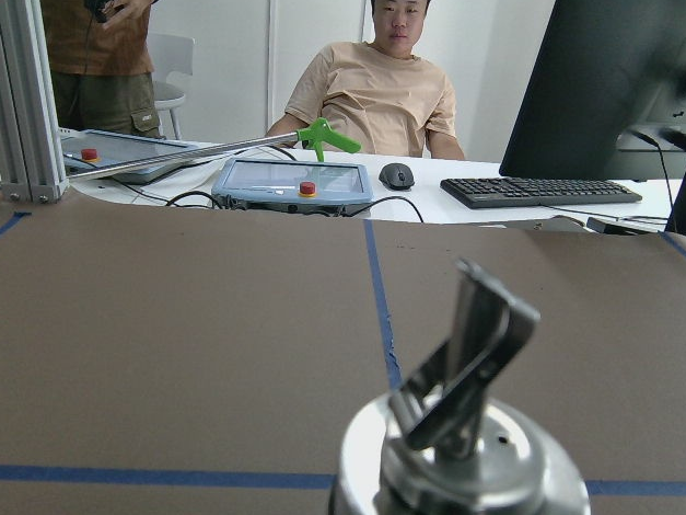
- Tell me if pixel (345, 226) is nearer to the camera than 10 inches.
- No
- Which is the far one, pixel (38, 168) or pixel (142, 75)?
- Pixel (142, 75)
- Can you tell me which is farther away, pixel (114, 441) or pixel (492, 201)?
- Pixel (492, 201)
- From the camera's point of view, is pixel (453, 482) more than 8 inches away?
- No
